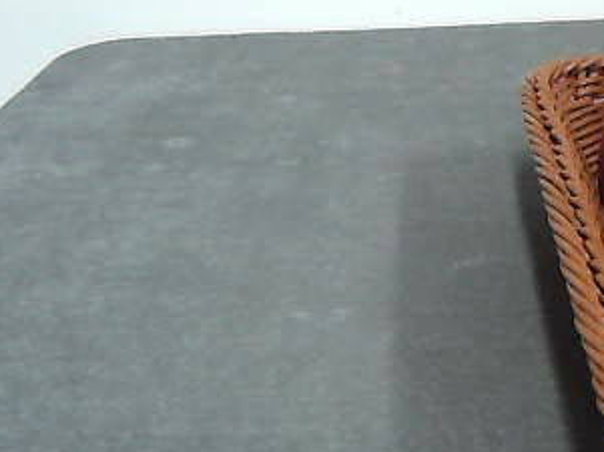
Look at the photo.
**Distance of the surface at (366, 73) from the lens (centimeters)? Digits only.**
63.7

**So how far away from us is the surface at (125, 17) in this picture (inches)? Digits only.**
28.7

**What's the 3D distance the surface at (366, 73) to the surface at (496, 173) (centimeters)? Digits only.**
18.9

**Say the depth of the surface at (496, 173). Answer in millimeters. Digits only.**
474

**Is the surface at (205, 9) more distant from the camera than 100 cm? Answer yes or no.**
No.

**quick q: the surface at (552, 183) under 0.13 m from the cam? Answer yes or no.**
No.

